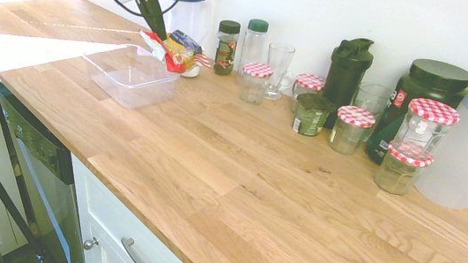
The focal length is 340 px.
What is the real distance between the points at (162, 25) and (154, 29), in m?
0.020
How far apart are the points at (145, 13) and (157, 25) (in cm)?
3.4
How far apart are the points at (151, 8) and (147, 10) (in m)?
0.013
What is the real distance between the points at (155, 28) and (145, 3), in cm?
5.3
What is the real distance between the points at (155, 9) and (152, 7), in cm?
1.0
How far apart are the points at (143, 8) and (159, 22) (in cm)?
4.4
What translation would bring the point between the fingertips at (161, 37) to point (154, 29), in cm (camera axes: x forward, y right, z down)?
-1.8, -1.4, -1.1
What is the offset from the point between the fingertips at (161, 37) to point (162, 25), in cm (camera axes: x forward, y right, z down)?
-1.8, 0.3, -2.1
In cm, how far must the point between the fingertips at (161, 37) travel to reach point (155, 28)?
2.8
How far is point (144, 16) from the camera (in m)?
0.748
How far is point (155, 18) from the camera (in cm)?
73.4
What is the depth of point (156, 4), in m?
0.725
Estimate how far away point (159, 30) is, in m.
0.752
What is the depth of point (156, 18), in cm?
73.6
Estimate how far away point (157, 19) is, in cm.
73.9
